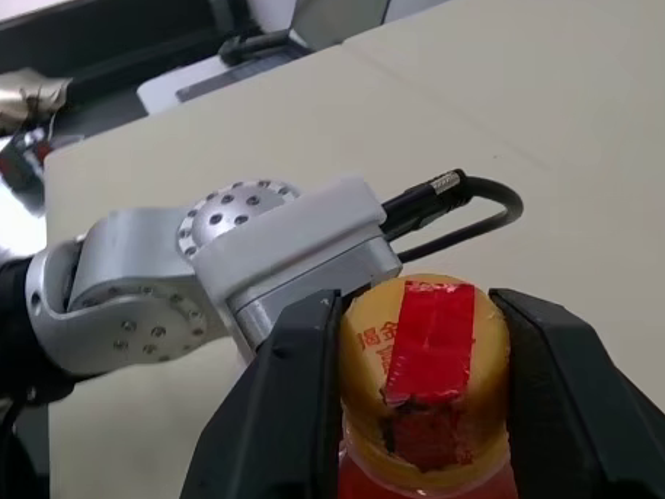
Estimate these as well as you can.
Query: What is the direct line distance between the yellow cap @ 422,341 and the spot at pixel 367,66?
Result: 62.0cm
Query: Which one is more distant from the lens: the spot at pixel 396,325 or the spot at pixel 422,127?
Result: The spot at pixel 422,127
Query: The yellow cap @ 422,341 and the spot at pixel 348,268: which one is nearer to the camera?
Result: The yellow cap @ 422,341
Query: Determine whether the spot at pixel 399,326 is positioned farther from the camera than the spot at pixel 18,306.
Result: Nope
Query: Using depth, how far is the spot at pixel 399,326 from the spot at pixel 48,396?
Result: 21.9cm
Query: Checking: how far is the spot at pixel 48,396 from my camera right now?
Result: 25.3cm
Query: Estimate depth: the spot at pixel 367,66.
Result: 66.2cm
